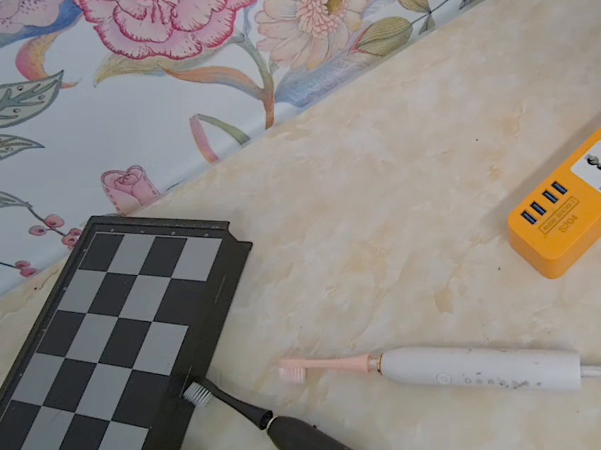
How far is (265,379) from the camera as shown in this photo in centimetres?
38.8

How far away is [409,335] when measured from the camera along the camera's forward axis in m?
0.347

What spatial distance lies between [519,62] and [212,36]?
0.283 metres

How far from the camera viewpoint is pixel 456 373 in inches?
11.79

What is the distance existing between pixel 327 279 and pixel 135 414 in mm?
163

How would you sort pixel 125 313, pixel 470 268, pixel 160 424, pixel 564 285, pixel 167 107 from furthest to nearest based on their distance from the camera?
1. pixel 167 107
2. pixel 125 313
3. pixel 160 424
4. pixel 470 268
5. pixel 564 285

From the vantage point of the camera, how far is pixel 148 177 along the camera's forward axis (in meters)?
0.559

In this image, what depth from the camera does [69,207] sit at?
1.842 ft

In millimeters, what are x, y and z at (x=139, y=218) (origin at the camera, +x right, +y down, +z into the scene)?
(-136, -4, 483)

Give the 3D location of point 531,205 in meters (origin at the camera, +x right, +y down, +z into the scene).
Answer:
(0.165, -0.014, 0.315)

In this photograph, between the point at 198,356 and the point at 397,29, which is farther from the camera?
the point at 397,29

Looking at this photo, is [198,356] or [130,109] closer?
[198,356]

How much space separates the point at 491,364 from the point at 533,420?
4.3 centimetres

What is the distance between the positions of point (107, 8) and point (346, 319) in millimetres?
302

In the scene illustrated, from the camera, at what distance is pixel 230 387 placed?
1.310ft

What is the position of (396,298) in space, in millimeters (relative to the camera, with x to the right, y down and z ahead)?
(76, 54, 367)

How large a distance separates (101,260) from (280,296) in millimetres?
165

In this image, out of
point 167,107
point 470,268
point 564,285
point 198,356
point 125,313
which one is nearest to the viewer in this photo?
point 564,285

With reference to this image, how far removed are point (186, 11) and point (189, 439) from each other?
1.085 feet

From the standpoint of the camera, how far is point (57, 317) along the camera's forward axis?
0.468 metres

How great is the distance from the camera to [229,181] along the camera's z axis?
1.693 feet

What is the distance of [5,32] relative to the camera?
437 millimetres

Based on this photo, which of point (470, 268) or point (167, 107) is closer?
point (470, 268)
